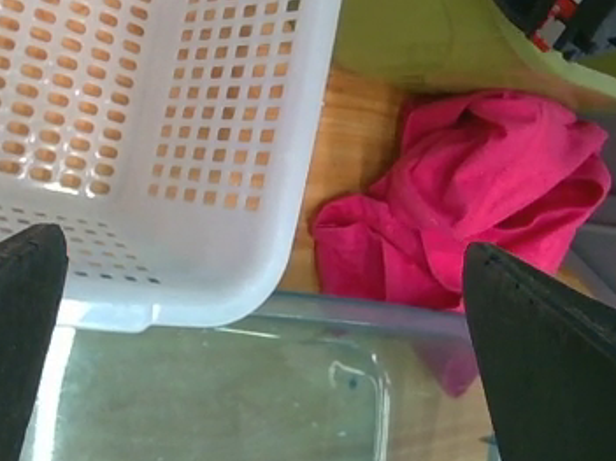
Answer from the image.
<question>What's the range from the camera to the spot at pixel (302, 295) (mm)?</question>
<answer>338 mm from the camera.</answer>
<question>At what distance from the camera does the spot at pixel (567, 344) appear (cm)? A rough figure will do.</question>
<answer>The depth is 10 cm.</answer>
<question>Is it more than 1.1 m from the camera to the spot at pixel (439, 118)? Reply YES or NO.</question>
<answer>NO</answer>
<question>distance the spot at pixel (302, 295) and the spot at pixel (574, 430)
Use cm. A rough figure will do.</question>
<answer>Somewhere around 24 cm.</answer>
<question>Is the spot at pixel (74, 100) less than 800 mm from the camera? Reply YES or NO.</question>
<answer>YES</answer>
